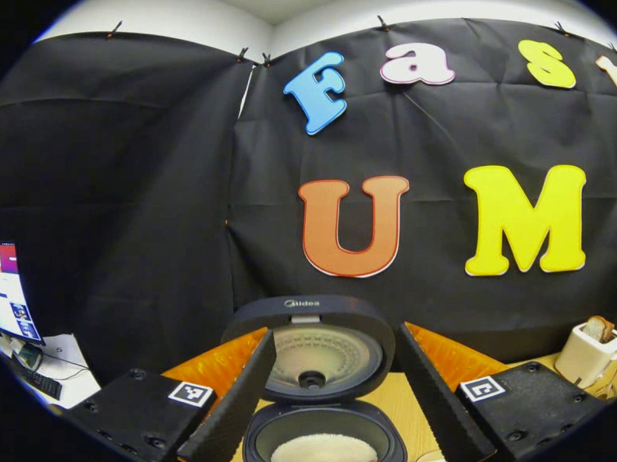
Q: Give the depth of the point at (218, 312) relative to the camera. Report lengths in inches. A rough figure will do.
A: That's 31 inches.
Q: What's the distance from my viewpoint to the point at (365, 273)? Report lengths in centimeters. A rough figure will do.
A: It's roughly 61 centimeters from the lens.
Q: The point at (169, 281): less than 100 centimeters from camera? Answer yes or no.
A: Yes.
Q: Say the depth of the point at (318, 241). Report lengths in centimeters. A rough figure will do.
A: Its depth is about 68 centimeters.
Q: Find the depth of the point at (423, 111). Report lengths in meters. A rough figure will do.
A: Somewhere near 0.54 meters.
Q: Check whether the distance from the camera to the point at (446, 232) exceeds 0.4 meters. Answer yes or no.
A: Yes.
